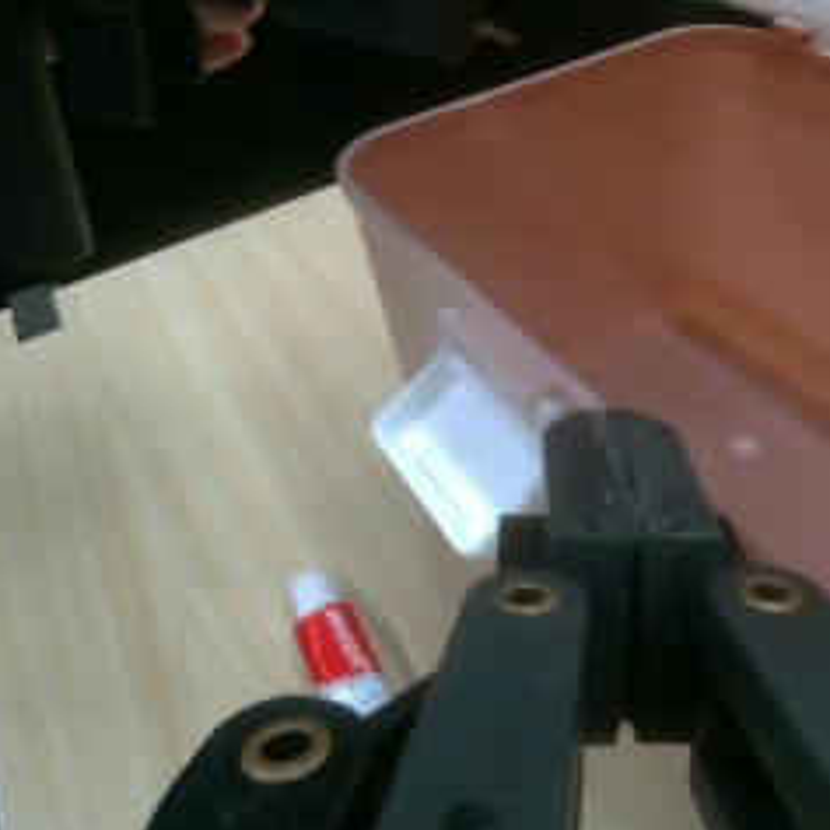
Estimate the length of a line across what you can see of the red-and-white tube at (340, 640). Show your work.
Actual span ≈ 1.8 cm
Endpoints: (306, 658), (362, 630)
Apparent span = √((362 - 306)² + (658 - 630)²) = 63 px
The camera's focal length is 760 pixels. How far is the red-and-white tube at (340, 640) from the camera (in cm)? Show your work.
Depth = focal length × actual span / apparent span = 760 × 1.8 / 63 = 21.7 cm
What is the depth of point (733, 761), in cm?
6.8
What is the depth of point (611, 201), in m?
0.298
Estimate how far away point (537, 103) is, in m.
0.256
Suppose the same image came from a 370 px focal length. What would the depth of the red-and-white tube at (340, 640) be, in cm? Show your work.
Depth = focal length × actual span / apparent span = 370 × 1.8 / 63 = 10.6 cm
